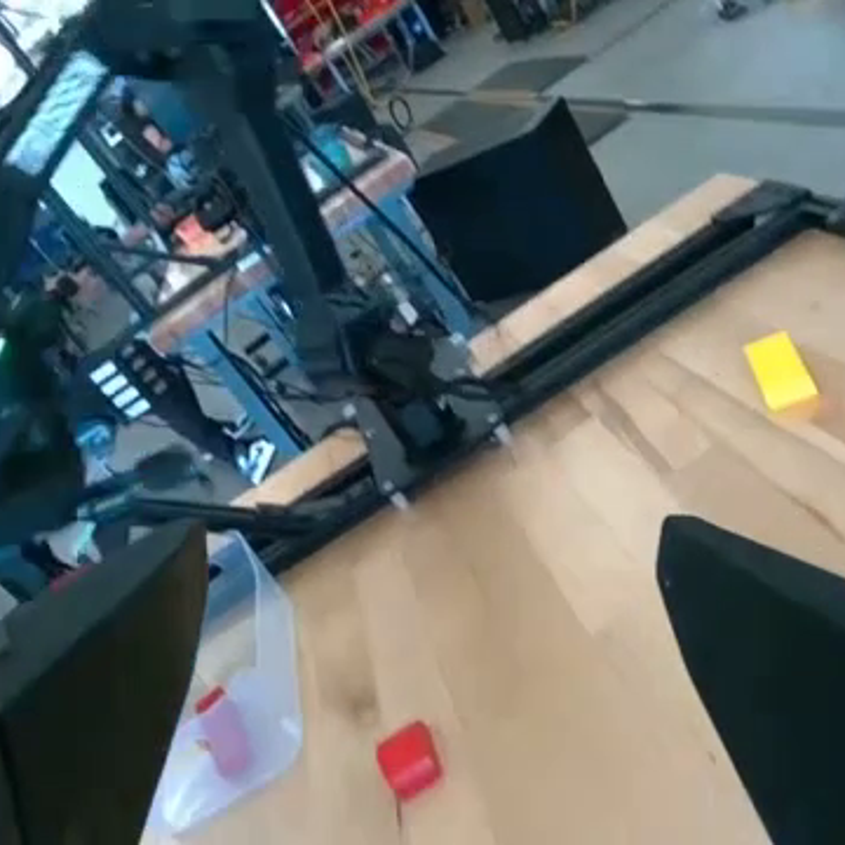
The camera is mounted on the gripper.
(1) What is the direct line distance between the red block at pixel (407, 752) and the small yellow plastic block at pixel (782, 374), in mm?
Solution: 341 mm
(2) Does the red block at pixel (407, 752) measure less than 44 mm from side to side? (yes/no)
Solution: yes
